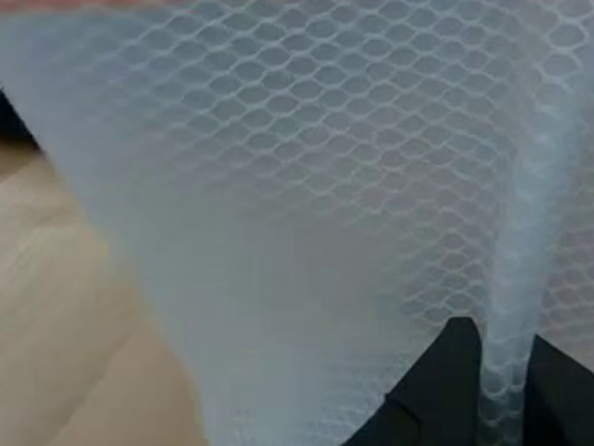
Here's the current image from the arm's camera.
(1) Please report the distance between the lens and the spot at x=255, y=253. Measure in centimetres. Roughly is fine. Leave out the unit.
Solution: 12
(2) Quick one: the spot at x=420, y=219 or the spot at x=25, y=196, which is farther out from the camera?
Solution: spot at x=25, y=196
(3) Based on this photo, what's the distance between the spot at x=507, y=156 and the spot at x=25, y=196 in centimetres? Roughly is fine. Leave out the unit.
Solution: 32
(4) What's the depth to the spot at x=558, y=363 in centimetres? Roughly is fine. Leave out the unit.
Solution: 8
(5) between the spot at x=175, y=266 and the spot at x=507, y=156 which is further from camera
Solution: spot at x=175, y=266
(6) Say how far the spot at x=4, y=350 is from the spot at x=558, y=363. Measure in centimetres. Roughly is fine. Leave out the unit.
Solution: 24
(7) From where this photo was taken, how far away is the spot at x=4, y=350 in centimetres? Roughly is fine. Leave out the unit.
Solution: 26
